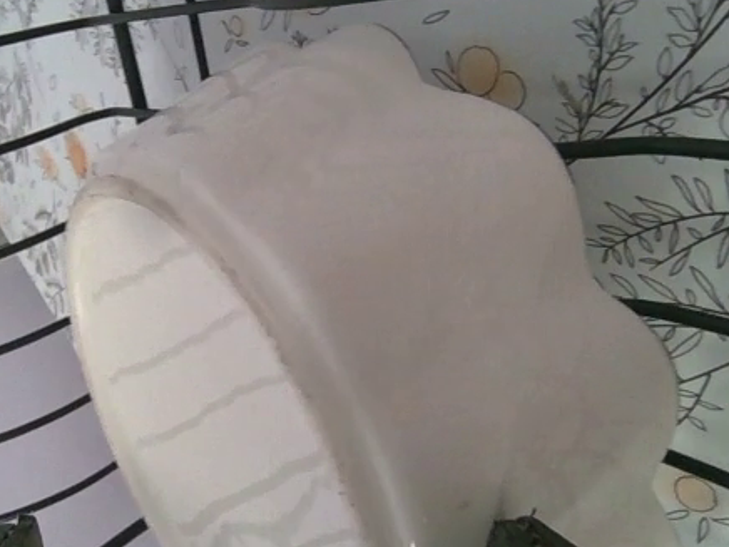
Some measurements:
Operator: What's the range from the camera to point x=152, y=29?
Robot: 0.224 metres
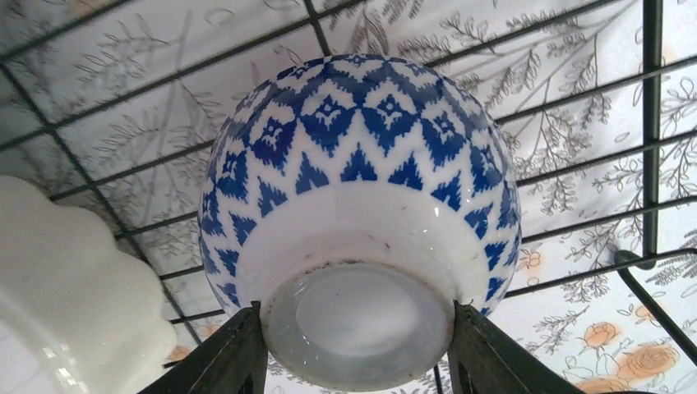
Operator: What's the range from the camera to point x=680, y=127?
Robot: 0.143 metres
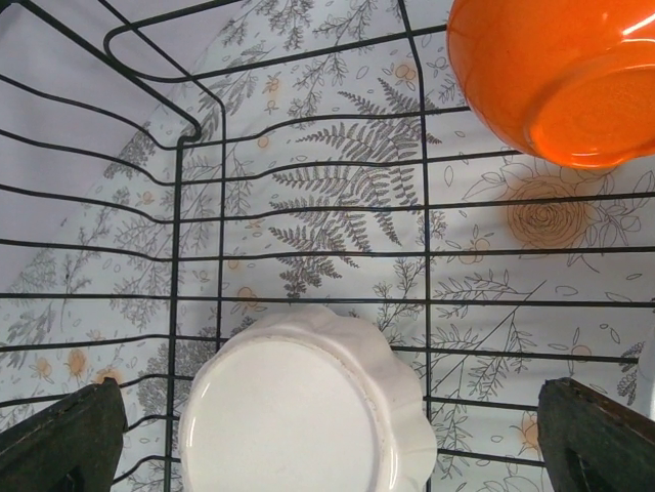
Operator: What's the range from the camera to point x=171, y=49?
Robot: 0.337 metres
